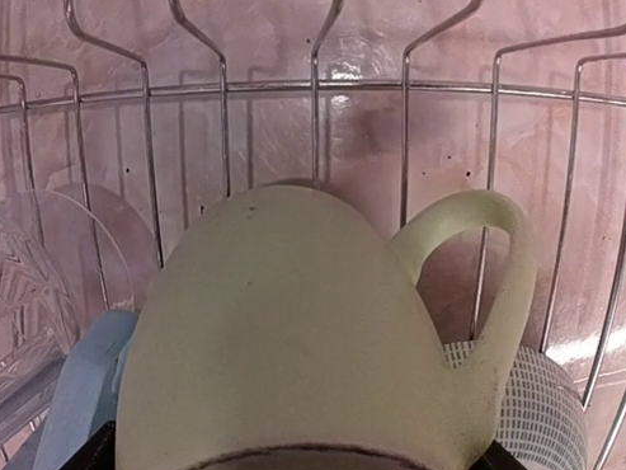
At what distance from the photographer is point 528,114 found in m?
0.159

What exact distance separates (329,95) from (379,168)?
0.111 ft

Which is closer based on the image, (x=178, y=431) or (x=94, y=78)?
(x=178, y=431)

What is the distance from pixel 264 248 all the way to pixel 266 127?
0.079 m

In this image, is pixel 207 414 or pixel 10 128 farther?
pixel 10 128

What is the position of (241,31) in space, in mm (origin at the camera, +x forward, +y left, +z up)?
(163, 27, 81)

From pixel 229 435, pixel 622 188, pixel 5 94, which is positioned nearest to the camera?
pixel 229 435

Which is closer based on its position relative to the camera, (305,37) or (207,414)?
(207,414)

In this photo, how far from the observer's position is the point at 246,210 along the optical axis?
137 millimetres

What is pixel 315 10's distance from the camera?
15.8 cm

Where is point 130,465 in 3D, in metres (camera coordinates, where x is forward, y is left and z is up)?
(0.067, 0.031, -0.041)

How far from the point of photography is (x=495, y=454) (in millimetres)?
75

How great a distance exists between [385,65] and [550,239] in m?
0.098

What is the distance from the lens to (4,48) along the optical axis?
0.176 m

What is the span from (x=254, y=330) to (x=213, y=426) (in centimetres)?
2.1

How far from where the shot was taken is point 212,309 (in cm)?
8.9

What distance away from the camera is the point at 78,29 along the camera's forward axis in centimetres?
17.0

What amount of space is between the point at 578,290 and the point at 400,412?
148 millimetres

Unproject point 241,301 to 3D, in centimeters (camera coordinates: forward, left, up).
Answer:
(8.9, 1.4, -1.3)

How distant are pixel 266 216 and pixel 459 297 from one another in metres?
0.097

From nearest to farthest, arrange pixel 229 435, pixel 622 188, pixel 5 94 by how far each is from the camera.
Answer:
pixel 229 435 → pixel 622 188 → pixel 5 94

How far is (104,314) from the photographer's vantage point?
14.2cm

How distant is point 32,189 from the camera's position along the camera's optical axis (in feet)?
0.636
